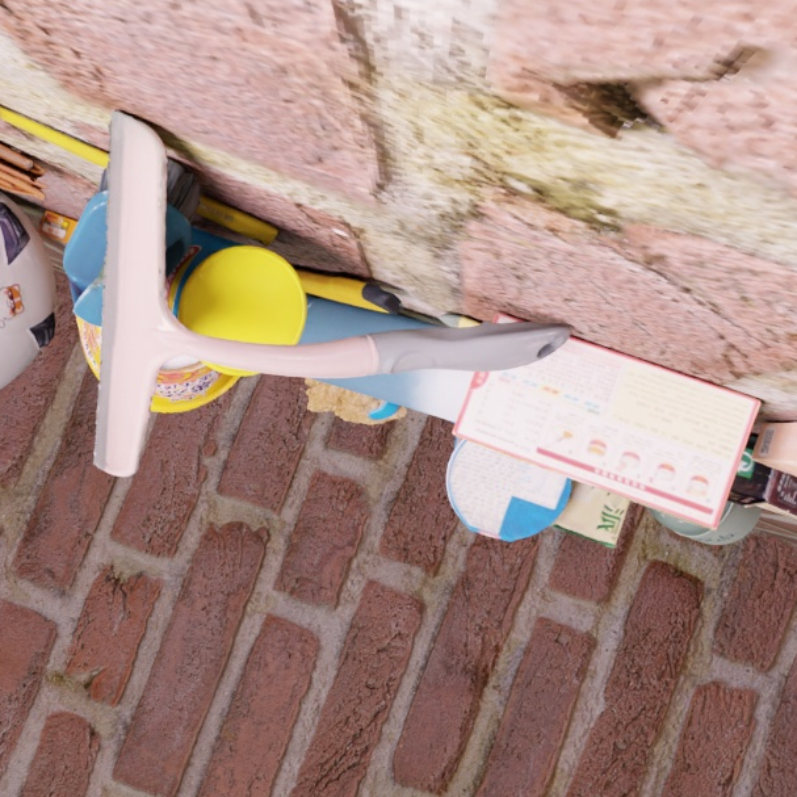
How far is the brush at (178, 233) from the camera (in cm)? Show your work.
Opposite edges: (177, 162), (86, 322)
Real size across the view: about 9.7 cm
Size in pixels = sqrt((177 - 86)^2 + (322 - 162)^2) = 184 px
Focal length: about 1200 px
Distance = focal length * real size / size in pixels = 1200 * 9.7 / 184 = 63.3 cm
